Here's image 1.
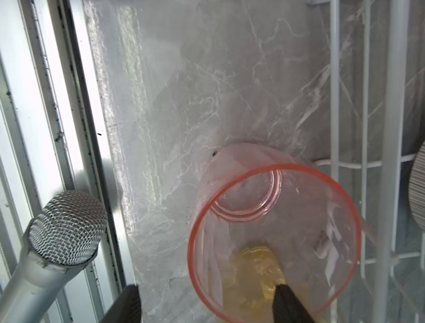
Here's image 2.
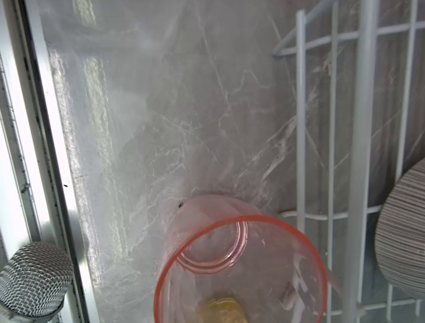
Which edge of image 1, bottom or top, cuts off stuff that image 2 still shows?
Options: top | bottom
top

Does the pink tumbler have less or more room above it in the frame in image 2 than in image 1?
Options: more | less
more

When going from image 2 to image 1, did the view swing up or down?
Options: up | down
down

